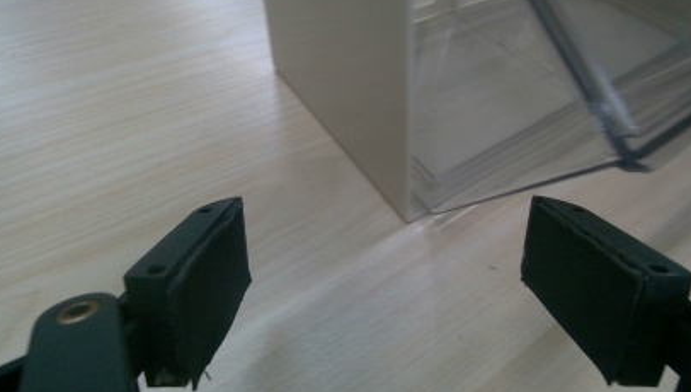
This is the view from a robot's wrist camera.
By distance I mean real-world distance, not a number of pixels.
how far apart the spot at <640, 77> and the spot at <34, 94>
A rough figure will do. About 35 cm apart.
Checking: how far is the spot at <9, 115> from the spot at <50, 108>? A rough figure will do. I get 2 cm.
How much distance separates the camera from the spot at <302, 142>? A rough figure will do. It's about 18 cm away.
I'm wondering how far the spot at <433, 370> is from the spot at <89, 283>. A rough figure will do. Just about 13 cm.
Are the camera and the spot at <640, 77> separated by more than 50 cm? no
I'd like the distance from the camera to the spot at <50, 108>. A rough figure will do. The spot at <50, 108> sits about 19 cm away.
